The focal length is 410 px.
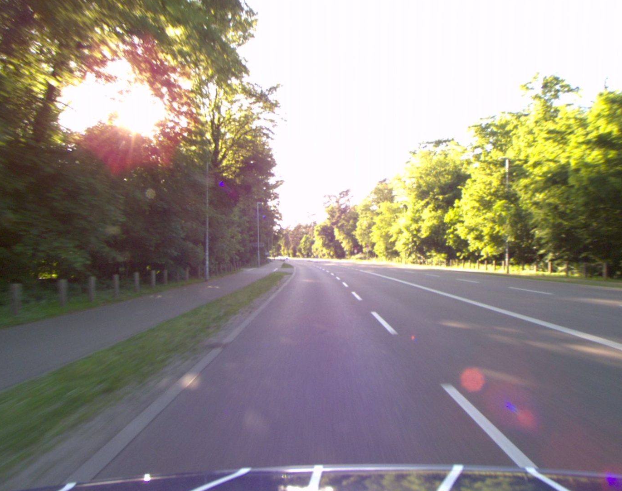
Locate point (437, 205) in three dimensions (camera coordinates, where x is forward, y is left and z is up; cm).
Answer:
(5270, -1616, 503)

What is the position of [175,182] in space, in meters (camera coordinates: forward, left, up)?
(19.42, 6.32, 2.88)

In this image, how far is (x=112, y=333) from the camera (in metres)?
9.08

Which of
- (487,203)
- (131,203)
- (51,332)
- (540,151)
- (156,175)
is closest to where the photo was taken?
(51,332)

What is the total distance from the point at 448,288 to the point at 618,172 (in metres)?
8.81

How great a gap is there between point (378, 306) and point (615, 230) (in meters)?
15.9

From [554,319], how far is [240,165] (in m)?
24.1

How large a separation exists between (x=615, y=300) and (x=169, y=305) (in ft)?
46.3

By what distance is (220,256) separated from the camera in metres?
30.4

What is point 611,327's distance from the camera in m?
8.04

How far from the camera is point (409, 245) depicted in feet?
189

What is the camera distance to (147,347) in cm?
739

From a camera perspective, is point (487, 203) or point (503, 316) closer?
point (503, 316)

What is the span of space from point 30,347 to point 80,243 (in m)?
5.64

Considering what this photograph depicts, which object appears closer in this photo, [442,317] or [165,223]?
[442,317]

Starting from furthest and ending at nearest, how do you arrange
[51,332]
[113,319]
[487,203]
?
1. [487,203]
2. [113,319]
3. [51,332]

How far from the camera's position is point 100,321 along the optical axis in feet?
34.6

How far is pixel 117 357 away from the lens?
6855 millimetres

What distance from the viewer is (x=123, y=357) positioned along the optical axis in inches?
269

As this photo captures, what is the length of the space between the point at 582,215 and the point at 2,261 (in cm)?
2468

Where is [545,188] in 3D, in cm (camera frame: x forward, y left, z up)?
(2069, -1180, 284)

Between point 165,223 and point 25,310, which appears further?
point 165,223

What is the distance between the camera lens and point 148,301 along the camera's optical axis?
14.8 metres
